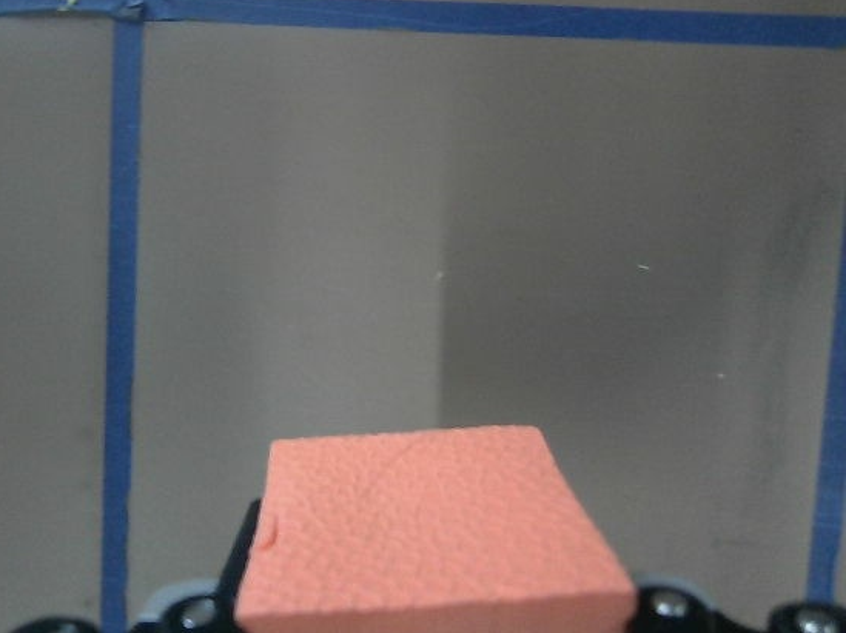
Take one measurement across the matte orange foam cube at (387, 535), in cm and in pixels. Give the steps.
Real size ≈ 5.7 cm
Endpoints: (256, 535), (600, 535)
Apparent size = 600 - 256 = 344 px
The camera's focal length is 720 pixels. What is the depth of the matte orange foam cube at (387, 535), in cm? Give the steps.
Depth = focal length × real size / apparent size = 720 × 5.7 / 344 = 11.9 cm
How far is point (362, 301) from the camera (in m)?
0.241
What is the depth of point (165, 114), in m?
0.240
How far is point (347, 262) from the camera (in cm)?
24.1
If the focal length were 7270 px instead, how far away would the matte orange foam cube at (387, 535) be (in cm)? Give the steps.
Depth = focal length × real size / apparent size = 7270 × 5.7 / 344 = 120.5 cm
